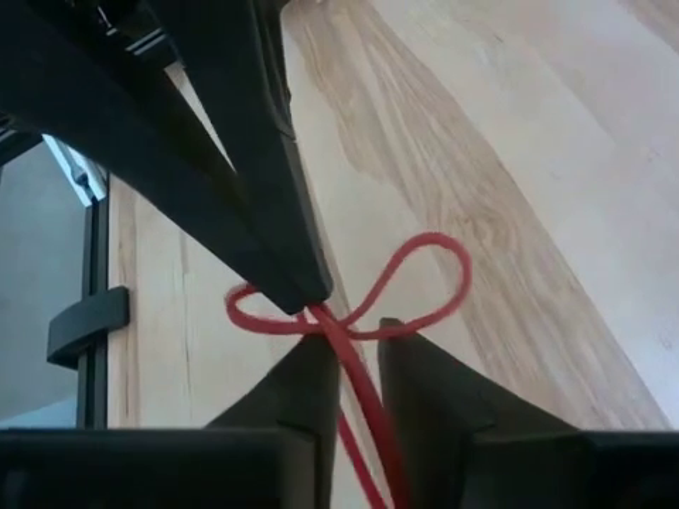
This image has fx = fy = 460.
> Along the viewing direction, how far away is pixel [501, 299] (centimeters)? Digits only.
19.0
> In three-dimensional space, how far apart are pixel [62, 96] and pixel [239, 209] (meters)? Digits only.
0.036
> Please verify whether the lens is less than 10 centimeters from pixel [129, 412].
no
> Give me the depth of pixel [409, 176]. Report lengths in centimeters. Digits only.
23.3
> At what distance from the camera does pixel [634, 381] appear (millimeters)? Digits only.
162
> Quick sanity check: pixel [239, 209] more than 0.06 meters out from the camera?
yes
